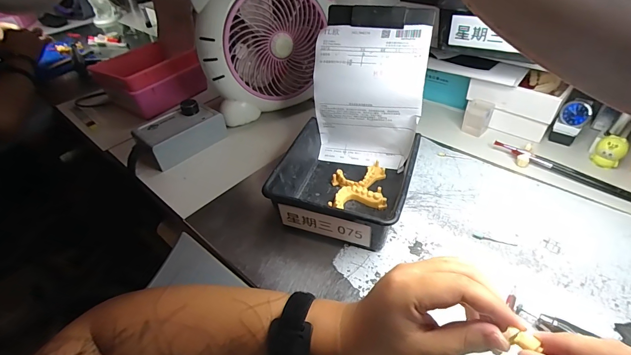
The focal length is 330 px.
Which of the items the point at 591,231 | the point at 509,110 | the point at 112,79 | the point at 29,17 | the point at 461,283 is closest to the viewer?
the point at 461,283

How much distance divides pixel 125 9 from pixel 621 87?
1.735 meters

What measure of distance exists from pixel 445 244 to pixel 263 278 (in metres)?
0.220

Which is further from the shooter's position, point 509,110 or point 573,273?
point 509,110

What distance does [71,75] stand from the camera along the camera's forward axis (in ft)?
2.995

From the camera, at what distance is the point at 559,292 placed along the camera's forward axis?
1.127 feet

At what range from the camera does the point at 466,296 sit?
224 millimetres

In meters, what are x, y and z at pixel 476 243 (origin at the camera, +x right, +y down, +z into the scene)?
(0.193, 0.079, 0.399)

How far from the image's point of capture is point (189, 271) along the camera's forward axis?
0.453 meters

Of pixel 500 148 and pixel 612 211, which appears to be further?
pixel 500 148

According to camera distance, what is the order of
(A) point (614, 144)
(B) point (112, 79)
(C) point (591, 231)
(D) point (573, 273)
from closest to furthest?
(D) point (573, 273) → (C) point (591, 231) → (A) point (614, 144) → (B) point (112, 79)

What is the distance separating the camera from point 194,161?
559 millimetres

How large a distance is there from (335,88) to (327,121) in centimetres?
5.7

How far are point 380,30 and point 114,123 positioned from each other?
0.613 metres

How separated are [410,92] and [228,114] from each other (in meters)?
0.333

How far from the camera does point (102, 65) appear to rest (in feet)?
2.271

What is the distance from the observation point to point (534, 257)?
378 mm

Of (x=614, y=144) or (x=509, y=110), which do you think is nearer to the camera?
(x=614, y=144)

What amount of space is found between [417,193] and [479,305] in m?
0.255

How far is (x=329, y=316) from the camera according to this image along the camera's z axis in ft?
0.917

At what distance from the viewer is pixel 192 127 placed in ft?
1.846

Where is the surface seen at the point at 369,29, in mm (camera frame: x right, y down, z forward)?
(72, -197, 443)

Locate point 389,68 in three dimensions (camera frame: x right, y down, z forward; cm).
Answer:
(9.6, -14.2, 43.4)
